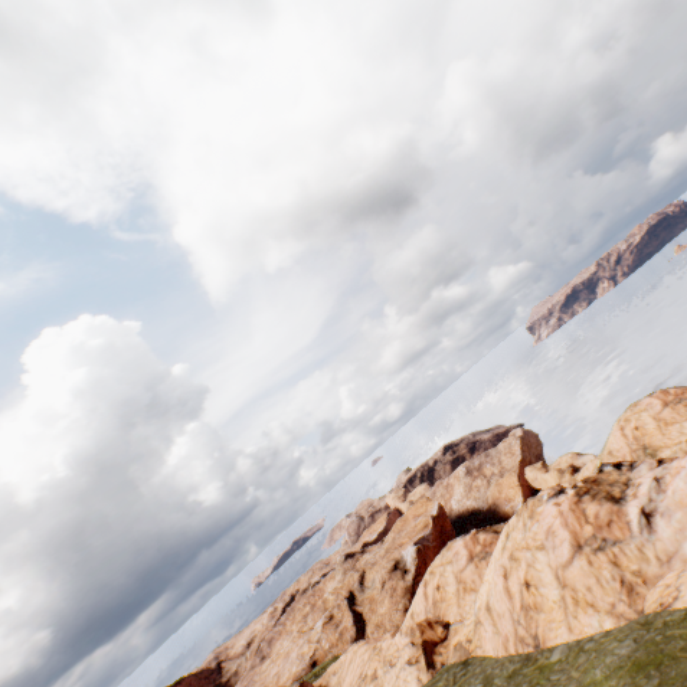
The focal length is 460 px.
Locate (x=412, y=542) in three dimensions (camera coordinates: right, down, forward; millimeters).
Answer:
(9150, 25099, 57951)

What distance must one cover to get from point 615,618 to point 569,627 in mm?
2579

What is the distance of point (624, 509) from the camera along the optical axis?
22593mm

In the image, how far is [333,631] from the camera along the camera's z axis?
54607 mm

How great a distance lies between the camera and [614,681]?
15524 millimetres

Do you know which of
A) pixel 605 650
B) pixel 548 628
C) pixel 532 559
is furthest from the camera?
pixel 532 559

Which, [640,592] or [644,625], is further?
[640,592]

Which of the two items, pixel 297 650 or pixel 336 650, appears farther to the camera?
pixel 297 650

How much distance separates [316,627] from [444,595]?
2753 cm

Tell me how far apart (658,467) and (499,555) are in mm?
10604

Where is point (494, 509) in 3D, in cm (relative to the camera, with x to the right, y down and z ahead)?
(2469, 2660, 7214)

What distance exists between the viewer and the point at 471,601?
34496 mm

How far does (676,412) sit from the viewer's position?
42.2 meters

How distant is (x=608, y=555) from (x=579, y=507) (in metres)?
2.66

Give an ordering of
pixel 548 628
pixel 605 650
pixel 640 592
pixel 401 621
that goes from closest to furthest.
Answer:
pixel 605 650
pixel 640 592
pixel 548 628
pixel 401 621

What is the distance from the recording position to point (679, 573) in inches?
757

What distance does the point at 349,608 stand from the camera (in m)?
56.7

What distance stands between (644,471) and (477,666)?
1430 centimetres

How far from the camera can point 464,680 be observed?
24.5m

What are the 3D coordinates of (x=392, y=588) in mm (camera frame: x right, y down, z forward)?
(5958, 27779, 52434)

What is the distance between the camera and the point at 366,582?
61.1 m

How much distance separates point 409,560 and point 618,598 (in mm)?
36498

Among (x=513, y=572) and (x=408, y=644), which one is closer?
(x=513, y=572)
